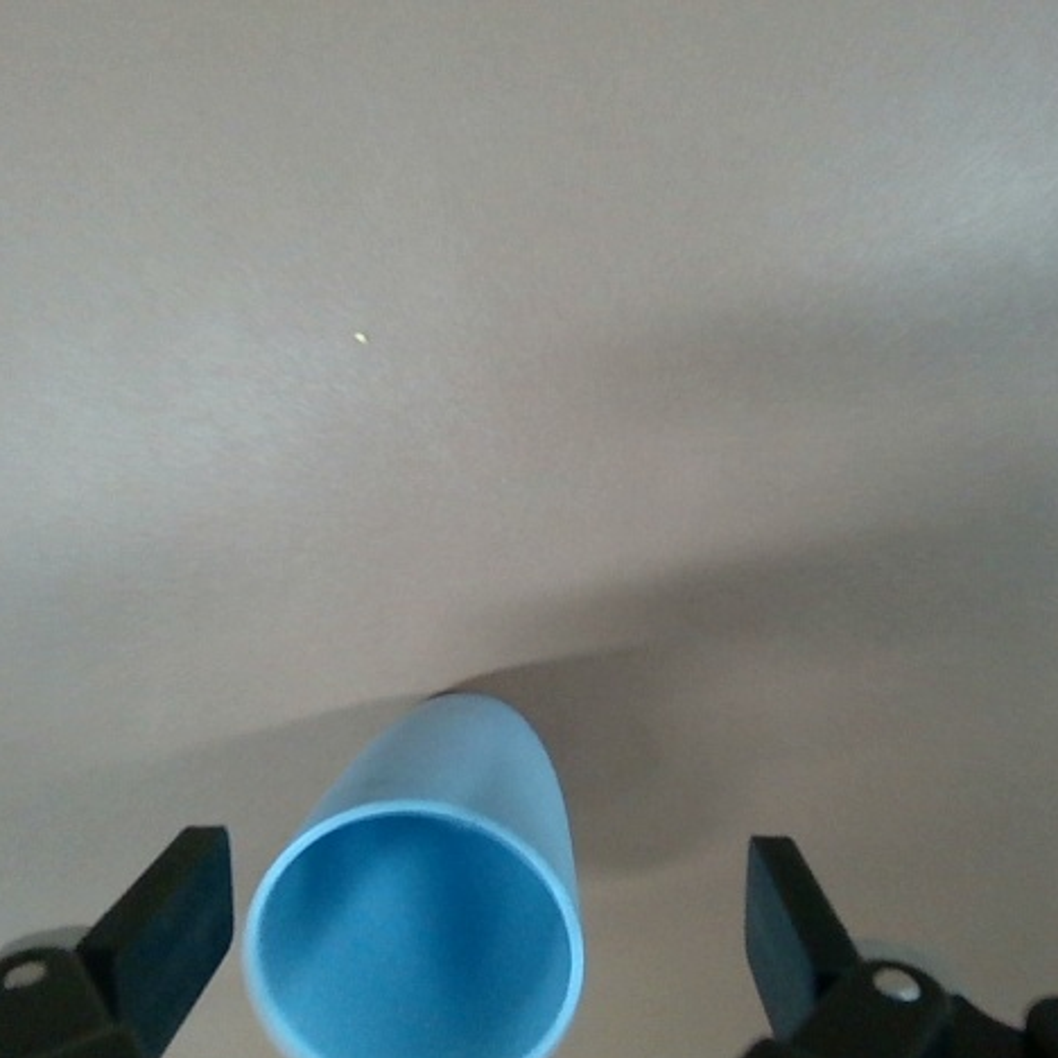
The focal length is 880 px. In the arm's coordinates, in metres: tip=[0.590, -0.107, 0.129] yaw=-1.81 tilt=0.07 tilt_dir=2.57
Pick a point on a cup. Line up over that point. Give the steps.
Cup: pixel (417, 941)
Where the gripper would land: (504, 797)
Offset right in the picture ≈ -0.031 m
Offset up in the picture ≈ -0.067 m
Picture right, in the arm's axes = (cos(yaw), sin(yaw)) = (cos(-1.81), sin(-1.81)) = (-0.237, -0.972)
Picture up, in the arm's axes = (-sin(yaw), cos(yaw)) = (0.972, -0.237)
Move = offset right * picture right + offset up * picture up = -0.031 * (-0.237, -0.972) + (-0.067) * (0.972, -0.237) = (-0.058, 0.046) m
New position = tip + move = (0.590, -0.107) + (-0.058, 0.046) = (0.532, -0.061) m
Length of the move = sqrt((-0.058)^2 + 0.046^2) = 0.074 m
Lined up before moving (within 0.02 m)? 0.074 >= 0.02, so no
